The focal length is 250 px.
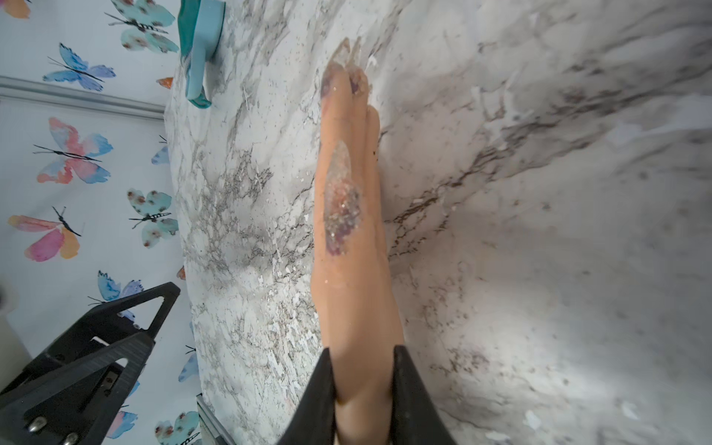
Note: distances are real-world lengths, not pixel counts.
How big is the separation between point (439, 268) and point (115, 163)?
2.718 ft

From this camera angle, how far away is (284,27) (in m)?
0.220

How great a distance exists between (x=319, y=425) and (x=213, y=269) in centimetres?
46.4

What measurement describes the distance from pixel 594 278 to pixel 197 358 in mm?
862

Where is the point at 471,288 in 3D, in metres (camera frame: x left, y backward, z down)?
(-0.056, -0.124, 0.031)

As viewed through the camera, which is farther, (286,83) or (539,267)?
(286,83)

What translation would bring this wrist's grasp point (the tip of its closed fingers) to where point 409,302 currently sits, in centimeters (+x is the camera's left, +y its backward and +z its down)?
(-3.1, -5.5, -0.5)

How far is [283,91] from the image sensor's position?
23.0 cm

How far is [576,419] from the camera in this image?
0.323ft

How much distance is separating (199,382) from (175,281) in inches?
10.47

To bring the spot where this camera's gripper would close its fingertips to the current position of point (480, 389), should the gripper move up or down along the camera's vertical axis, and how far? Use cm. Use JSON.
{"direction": "down", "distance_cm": 2.8}

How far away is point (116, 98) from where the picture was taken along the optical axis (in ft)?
2.013

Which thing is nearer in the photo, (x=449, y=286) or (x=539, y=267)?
(x=539, y=267)

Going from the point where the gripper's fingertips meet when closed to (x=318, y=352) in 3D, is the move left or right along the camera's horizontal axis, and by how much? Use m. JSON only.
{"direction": "left", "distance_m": 0.036}

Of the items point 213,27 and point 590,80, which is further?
point 213,27

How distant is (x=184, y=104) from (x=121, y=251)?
15.56 inches

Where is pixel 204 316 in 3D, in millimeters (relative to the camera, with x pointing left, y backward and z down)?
(328, -534, 191)

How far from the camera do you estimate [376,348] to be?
0.074m

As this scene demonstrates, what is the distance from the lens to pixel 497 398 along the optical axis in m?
0.120

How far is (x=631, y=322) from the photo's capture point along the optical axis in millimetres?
86

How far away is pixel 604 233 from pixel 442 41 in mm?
104

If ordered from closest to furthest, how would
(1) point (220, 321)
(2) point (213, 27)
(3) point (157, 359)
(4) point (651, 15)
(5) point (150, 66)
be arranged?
(4) point (651, 15)
(2) point (213, 27)
(1) point (220, 321)
(5) point (150, 66)
(3) point (157, 359)

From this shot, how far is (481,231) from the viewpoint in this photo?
4.65 inches

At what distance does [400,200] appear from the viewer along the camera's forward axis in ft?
0.489

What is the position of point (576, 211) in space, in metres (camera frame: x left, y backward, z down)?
(-0.082, -0.093, -0.003)

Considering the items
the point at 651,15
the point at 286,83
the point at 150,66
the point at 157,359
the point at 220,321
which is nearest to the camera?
the point at 651,15

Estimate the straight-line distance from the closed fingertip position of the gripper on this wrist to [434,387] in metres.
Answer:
0.076
